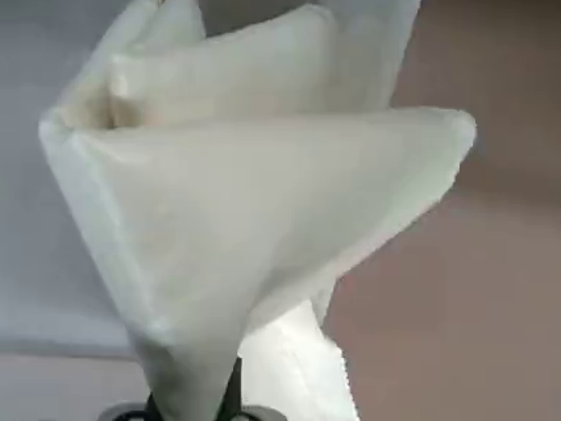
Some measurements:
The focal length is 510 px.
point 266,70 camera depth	15.2cm
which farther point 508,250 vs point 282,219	point 508,250
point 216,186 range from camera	12.0cm
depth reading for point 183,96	13.8cm
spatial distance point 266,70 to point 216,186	5.0cm
